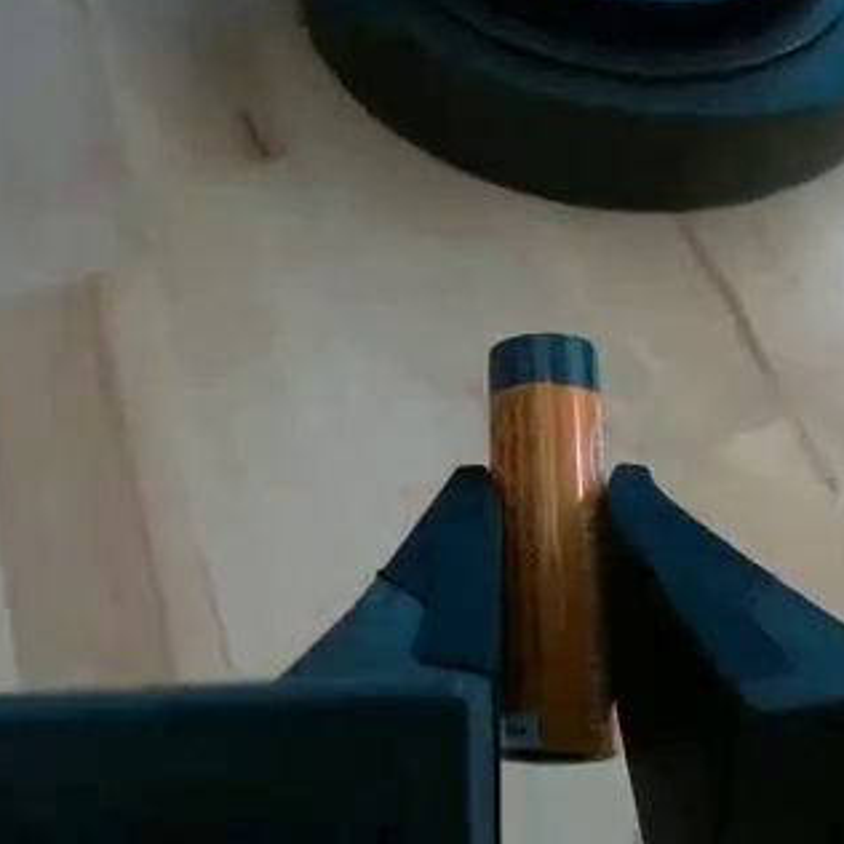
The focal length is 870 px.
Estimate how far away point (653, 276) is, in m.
0.222
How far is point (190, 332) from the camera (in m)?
0.206
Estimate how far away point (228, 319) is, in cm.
20.8
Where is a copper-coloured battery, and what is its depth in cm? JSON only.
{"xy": [546, 401], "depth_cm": 10.2}
